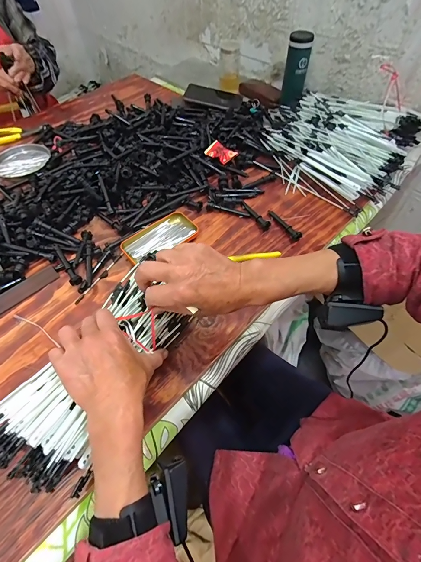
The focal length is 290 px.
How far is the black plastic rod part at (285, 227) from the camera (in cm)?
59.1
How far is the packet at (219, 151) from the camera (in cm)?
69.7
